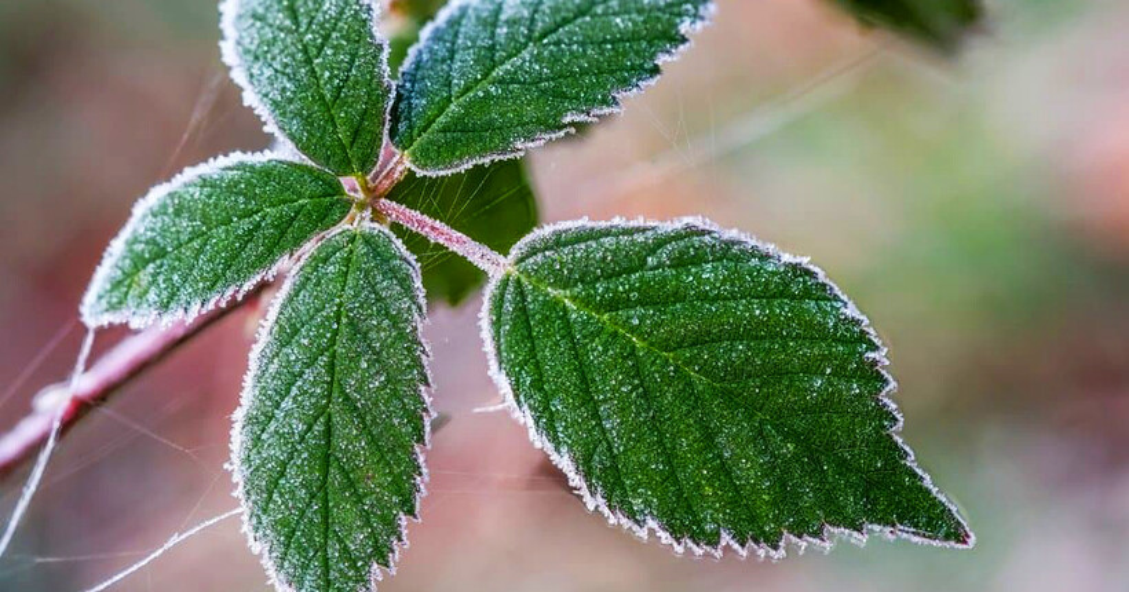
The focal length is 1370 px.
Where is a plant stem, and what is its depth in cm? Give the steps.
Position in the image: (444, 236)
Endpoints: (376, 201), (505, 267)
Size in pixels = √((505 − 376)² + (267 − 201)²) = 145 px
Real size ≈ 1.5 cm
Distance = focal length × real size ÷ size in pixels = 1370 × 1.5 ÷ 145 = 14.2 cm
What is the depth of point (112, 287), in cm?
13.4
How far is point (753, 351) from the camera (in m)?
0.135
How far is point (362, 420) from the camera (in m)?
0.135
